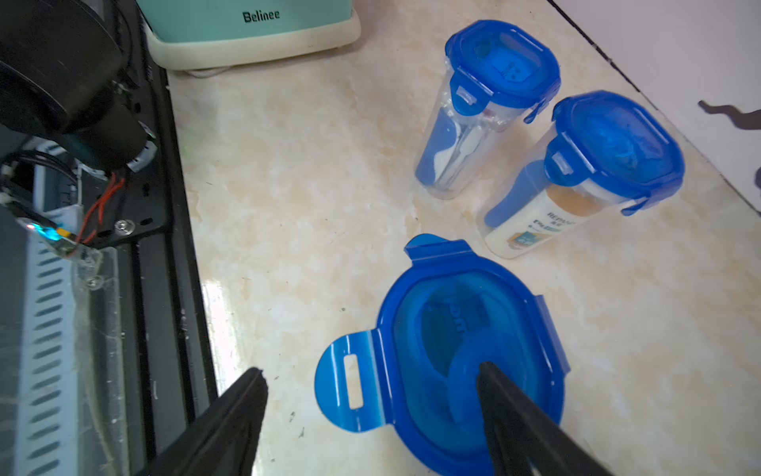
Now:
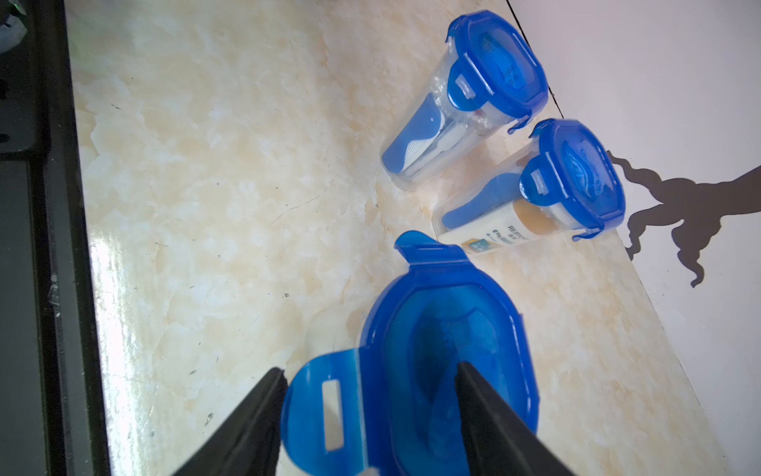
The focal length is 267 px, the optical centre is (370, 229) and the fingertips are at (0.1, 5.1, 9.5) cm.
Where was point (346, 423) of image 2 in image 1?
[364, 388]
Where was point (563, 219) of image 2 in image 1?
[601, 196]
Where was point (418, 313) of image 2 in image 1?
[423, 299]
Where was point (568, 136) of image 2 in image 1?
[592, 109]
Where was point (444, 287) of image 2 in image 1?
[447, 276]
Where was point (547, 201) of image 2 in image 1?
[575, 180]
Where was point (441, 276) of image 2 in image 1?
[443, 267]
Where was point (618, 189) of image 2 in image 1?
[673, 148]
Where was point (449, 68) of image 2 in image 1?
[449, 82]
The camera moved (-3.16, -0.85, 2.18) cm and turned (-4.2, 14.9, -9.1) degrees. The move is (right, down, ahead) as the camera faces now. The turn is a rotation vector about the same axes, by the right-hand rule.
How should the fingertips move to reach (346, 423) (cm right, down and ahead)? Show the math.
In image 1: (364, 388)
Lens distortion: small
Corrected for the turn = (364, 388) rotated by (4.2, -14.9, 9.1) degrees = (270, 361)
Disparity in x = 270 - 346 = -76 px
Pixels from centre = 270 - 370 = -100 px
Depth = (focal length · move right - pixels from centre · move ahead) / disparity = (267 · (-3.16) - (-100) · 2.18) / (-76) = (-843.72 - (-218)) / (-76) = -625.72 / (-76) = 8.2 cm
Right of the camera ≈ -0.7 cm
Down from the camera ≈ 5.6 cm
From the fingertips = (right, down, depth) - fingertips = (-0.7, 5.6, 8.2) - (0.1, 5.1, 9.5) = (-0.8, 0.5, -1.3) cm
Between the fingers? yes
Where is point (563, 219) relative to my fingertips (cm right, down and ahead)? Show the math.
In image 1: (601, 196)
Lens distortion: small
Corrected for the turn = (601, 196) rotated by (4.2, -14.9, 9.1) degrees = (504, 209)
Disparity in x = 504 - 563 = -59 px
Pixels from centre = 504 - 370 = 134 px
Depth = (focal length · move right - pixels from centre · move ahead) / disparity = (267 · (-3.16) - 134 · 2.18) / (-59) = (-843.72 - 292.12) / (-59) = -1135.84 / (-59) = 19.3 cm
Right of the camera = (x - centre x) · depth / focal length = (563 - 370) · 19.3 / 267 = 14.0 cm
Down from the camera = (y - centre y) · depth / focal length = (219 - 229) · 19.3 / 267 = -0.7 cm
From the fingertips = (right, down, depth) - fingertips = (14.0, -0.7, 19.3) - (0.1, 5.1, 9.5) = (13.9, -5.8, 9.8) cm
Between the fingers? no
